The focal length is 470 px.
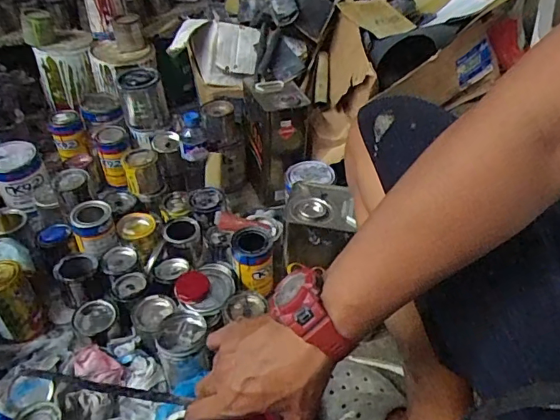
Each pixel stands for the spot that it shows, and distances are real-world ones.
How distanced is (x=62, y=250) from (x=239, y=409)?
2.248 ft

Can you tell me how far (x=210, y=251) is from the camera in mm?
877

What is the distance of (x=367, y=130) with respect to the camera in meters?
0.517

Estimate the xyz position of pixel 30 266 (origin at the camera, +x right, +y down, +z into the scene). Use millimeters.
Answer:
(-458, 104, 872)

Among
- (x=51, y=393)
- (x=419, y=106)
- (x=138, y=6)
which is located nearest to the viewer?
(x=419, y=106)

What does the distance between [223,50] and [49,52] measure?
49.3 cm

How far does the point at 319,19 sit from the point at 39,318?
82.4 centimetres

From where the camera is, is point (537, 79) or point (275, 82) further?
point (275, 82)

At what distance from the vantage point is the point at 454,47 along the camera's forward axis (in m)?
0.877

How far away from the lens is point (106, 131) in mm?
1077

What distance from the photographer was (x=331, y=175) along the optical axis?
961 millimetres

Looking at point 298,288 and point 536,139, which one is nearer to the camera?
point 536,139

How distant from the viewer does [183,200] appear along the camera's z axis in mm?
990

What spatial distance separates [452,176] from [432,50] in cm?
68.9

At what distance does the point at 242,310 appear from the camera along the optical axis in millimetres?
764

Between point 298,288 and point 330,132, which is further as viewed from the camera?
point 330,132

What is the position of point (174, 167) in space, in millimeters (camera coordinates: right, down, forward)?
(-237, -96, 1059)

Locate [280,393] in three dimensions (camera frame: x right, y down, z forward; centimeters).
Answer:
(0.0, 15.5, 40.0)

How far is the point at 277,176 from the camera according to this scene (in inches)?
44.98

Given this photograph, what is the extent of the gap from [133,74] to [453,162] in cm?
90.3

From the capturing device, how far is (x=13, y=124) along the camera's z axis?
1107mm

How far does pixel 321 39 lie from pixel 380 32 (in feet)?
0.458

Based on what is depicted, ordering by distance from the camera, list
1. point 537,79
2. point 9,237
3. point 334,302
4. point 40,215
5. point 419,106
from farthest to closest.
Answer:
point 40,215 → point 9,237 → point 419,106 → point 334,302 → point 537,79
